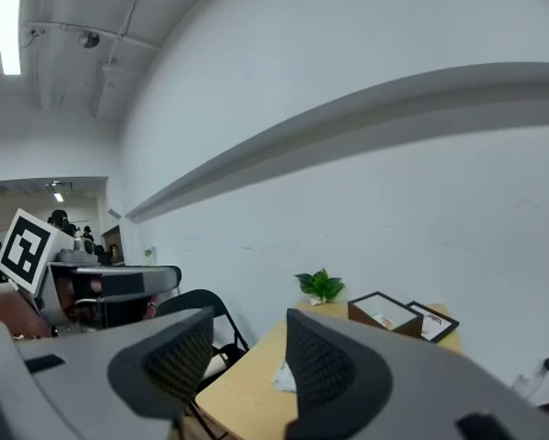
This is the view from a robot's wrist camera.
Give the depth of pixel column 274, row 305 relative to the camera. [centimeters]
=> I'd say 95.1 cm.
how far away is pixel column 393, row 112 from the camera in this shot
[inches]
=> Looks like 22.7 in.
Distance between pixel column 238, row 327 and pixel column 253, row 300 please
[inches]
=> It comes to 12.3 in.
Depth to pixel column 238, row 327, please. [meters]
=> 1.140 m from the camera.
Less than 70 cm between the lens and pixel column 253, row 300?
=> no
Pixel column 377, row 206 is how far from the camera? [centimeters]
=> About 65.0 cm.
